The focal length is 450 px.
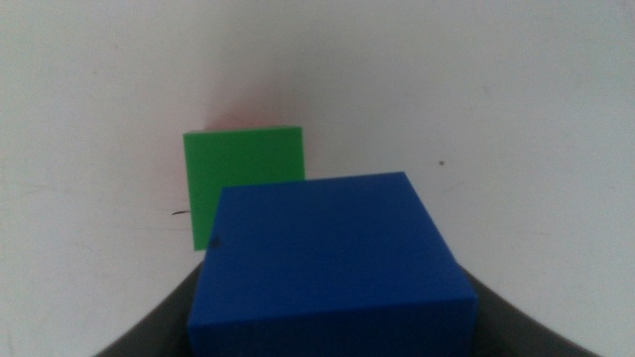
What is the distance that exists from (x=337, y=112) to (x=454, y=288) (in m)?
0.206

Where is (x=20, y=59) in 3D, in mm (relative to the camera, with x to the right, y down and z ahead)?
(-161, -65, 244)

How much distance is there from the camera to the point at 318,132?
290 mm

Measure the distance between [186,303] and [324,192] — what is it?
5.1 centimetres

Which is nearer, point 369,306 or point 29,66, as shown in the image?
point 369,306

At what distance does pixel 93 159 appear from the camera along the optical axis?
0.259 m

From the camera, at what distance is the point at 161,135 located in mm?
266

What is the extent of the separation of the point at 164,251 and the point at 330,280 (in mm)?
207

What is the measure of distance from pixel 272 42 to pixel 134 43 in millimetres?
79

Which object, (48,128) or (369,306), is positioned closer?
(369,306)

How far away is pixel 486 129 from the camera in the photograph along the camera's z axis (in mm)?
316

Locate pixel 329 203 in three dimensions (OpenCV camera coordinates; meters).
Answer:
(0.003, 0.007, 0.123)

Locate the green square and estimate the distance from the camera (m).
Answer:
(239, 169), 0.194 m

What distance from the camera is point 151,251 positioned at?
272 mm

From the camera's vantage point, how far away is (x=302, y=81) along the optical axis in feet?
0.933

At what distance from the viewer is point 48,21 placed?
0.246m

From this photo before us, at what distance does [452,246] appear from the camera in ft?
1.044

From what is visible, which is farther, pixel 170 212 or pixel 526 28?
pixel 526 28
